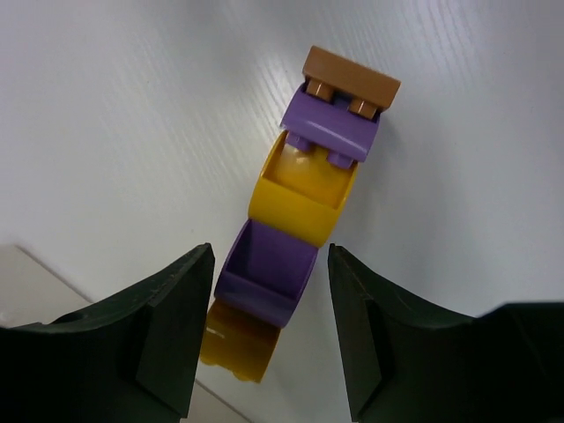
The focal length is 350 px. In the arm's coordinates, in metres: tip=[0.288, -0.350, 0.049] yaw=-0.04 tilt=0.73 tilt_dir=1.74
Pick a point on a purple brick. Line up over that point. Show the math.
Purple brick: pixel (269, 264)
Going straight down, the gripper lands at: (269, 254)
Error right in the image: about 0.003 m
Error up in the image: about 0.000 m
Image right, in the arm's axes = (cos(yaw), sin(yaw)) = (cos(-0.04), sin(-0.04)) = (0.999, -0.040)
Image up, in the arm's axes = (-sin(yaw), cos(yaw)) = (0.040, 0.999)
Move = error right * image right + error up * image up = 0.003 * (0.999, -0.040) + 0.000 * (0.040, 0.999) = (0.003, 0.000) m
Goal = tip + move = (0.288, -0.350) + (0.003, 0.000) = (0.291, -0.350) m
Length of the move = sqrt(0.003^2 + 0.000^2) = 0.003 m
Lined up to begin with (within 0.02 m)? 0.003 < 0.02, so yes
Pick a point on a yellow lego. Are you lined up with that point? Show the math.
Yellow lego: pixel (300, 194)
Going straight down, the gripper lands at: (269, 254)
Error right in the image: about 0.016 m
Error up in the image: about 0.029 m
Image right, in the arm's axes = (cos(yaw), sin(yaw)) = (cos(-0.04), sin(-0.04)) = (0.999, -0.040)
Image up, in the arm's axes = (-sin(yaw), cos(yaw)) = (0.040, 0.999)
Move = error right * image right + error up * image up = 0.016 * (0.999, -0.040) + 0.029 * (0.040, 0.999) = (0.017, 0.028) m
Goal = tip + move = (0.288, -0.350) + (0.017, 0.028) = (0.305, -0.322) m
Length of the move = sqrt(0.017^2 + 0.028^2) = 0.033 m
Lined up (within 0.02 m)? 0.033 >= 0.02, so no
